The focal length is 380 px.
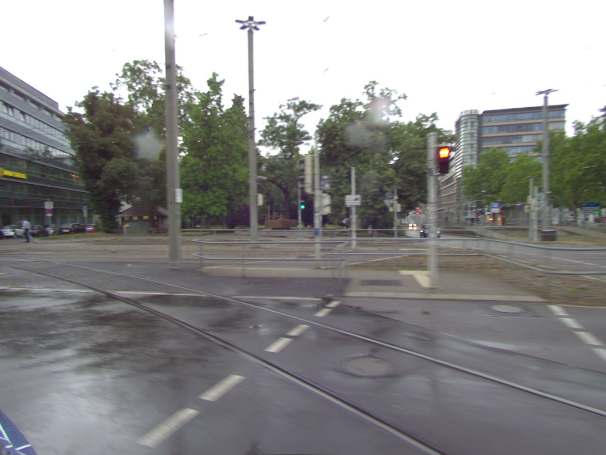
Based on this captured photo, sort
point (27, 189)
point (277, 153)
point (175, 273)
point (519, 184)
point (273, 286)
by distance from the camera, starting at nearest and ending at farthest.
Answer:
point (273, 286) < point (175, 273) < point (277, 153) < point (27, 189) < point (519, 184)

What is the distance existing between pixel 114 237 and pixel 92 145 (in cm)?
854

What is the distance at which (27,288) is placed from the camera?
908 cm

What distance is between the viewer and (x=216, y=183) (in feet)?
113

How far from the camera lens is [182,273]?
11.6 metres

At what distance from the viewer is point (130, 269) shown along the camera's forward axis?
42.4 ft

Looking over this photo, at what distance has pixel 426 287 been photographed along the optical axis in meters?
8.48

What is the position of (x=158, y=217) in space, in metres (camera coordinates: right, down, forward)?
(-19.44, -1.26, 50.22)

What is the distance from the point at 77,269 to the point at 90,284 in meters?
4.35

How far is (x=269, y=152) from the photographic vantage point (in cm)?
4301

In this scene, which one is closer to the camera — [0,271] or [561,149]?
[0,271]

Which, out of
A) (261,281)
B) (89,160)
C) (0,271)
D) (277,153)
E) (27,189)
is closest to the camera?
(261,281)

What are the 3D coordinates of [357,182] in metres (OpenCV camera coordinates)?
(4.90, -3.96, 34.31)

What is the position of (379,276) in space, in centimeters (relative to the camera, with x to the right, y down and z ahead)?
(205, 128, 1017)

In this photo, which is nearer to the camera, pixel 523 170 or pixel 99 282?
pixel 99 282

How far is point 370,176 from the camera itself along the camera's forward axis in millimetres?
32132

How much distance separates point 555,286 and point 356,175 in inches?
1041

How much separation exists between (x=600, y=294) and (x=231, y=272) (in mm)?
8939

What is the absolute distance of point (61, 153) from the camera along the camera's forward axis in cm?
5957

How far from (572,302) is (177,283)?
848 centimetres

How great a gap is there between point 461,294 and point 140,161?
3437 cm

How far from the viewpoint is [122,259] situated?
56.7 feet

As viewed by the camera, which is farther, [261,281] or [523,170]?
[523,170]
